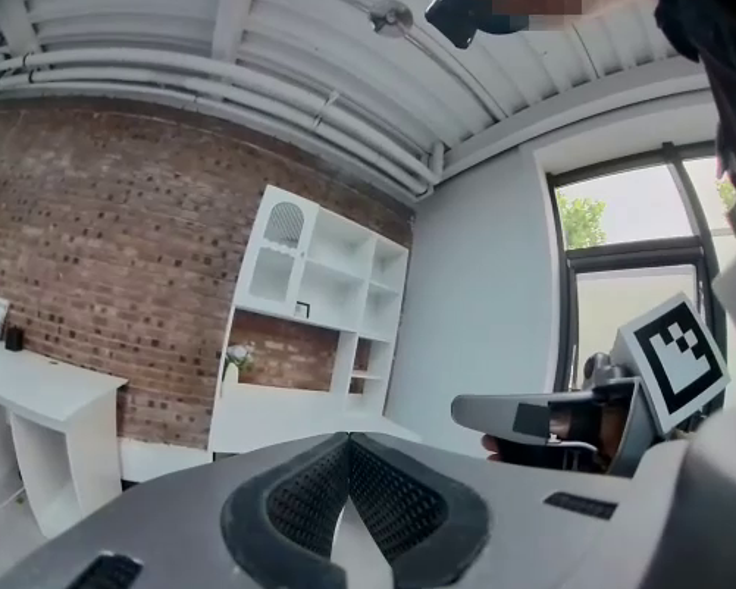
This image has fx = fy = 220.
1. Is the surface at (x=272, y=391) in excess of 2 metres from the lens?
Nope.
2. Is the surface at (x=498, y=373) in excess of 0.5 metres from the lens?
Yep.
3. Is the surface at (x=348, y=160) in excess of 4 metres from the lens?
Nope.
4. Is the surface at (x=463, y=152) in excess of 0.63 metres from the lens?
Yep.
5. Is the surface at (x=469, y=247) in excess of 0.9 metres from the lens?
Yep.
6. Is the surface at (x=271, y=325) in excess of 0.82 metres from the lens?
Yep.
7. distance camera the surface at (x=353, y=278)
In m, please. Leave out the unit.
1.33
